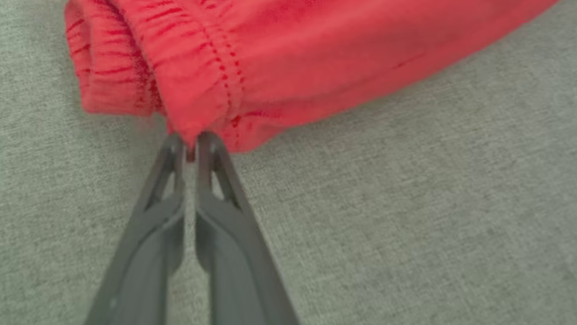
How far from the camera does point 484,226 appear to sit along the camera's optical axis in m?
0.17

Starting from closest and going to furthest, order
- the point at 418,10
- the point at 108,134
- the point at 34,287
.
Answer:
the point at 34,287 → the point at 108,134 → the point at 418,10

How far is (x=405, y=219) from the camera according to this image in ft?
0.52

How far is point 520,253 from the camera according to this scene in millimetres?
168

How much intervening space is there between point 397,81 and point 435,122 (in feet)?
0.08

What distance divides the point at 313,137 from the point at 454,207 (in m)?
0.05

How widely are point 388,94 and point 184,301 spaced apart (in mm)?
109

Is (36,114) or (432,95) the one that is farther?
(432,95)

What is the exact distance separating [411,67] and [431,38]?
0.01 m

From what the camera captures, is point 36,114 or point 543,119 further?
point 543,119

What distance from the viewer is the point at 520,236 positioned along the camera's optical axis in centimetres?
17.0

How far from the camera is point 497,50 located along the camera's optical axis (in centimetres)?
20.7

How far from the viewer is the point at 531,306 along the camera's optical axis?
0.533 ft

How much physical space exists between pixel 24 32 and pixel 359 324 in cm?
15.6

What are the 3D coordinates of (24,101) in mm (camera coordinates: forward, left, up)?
(134, 92, 20)

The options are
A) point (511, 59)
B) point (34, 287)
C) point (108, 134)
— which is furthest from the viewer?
point (511, 59)

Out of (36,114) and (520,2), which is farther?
(520,2)

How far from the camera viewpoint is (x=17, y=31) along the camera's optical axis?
0.14 m

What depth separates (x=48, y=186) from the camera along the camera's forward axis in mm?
125

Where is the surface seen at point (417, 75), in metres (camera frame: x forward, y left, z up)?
(0.171, -0.047, 0.033)

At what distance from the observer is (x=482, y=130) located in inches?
7.24

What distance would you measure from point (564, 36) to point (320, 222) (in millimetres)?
161

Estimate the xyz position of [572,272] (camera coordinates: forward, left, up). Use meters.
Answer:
(0.172, -0.094, -0.036)
